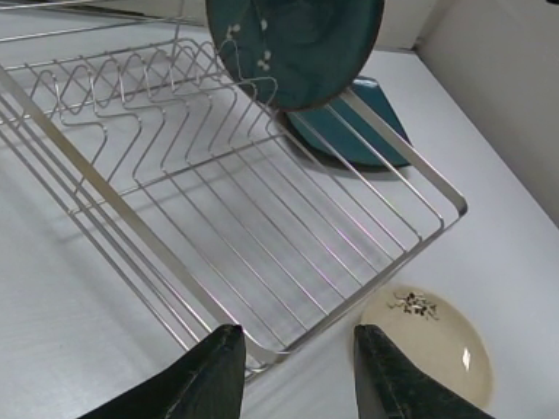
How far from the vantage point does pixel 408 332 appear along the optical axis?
21.39 inches

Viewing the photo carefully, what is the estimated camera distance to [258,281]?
52.9 cm

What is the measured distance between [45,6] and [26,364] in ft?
1.358

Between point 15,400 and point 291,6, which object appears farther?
point 291,6

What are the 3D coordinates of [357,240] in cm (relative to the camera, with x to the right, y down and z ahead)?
(8.6, 3.5, 62.2)

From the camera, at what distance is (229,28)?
591mm

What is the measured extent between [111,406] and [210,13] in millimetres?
560

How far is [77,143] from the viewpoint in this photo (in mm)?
556

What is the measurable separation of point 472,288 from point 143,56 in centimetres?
46.6

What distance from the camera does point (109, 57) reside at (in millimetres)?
660

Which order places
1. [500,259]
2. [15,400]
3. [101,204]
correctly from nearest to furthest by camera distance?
[15,400] < [101,204] < [500,259]

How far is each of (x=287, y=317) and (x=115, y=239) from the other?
16.4cm

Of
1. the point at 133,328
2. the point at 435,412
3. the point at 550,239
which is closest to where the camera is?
the point at 435,412

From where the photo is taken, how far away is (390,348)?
0.388 ft

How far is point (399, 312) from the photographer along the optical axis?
55.5 cm

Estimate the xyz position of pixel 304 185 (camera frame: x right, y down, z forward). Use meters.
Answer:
(0.030, -0.026, 0.648)

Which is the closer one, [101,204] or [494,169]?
[101,204]

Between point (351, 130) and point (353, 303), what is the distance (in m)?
0.251

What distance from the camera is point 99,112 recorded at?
596mm

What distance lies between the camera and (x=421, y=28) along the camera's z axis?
103.8 centimetres

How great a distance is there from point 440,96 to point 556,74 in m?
0.180

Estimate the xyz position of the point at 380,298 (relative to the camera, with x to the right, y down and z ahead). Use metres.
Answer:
(0.101, 0.089, 0.556)

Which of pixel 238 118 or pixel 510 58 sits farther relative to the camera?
pixel 510 58
